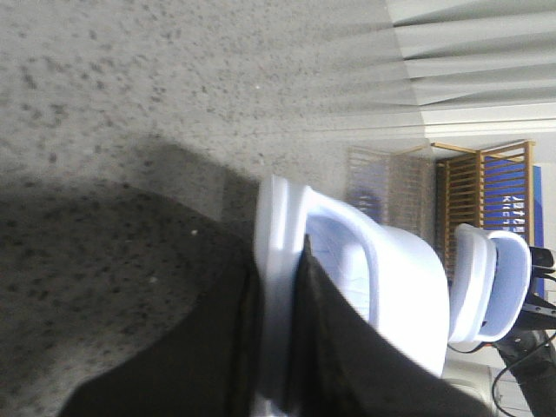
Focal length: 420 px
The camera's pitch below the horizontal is 24°.
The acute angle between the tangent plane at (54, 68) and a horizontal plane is 0°.
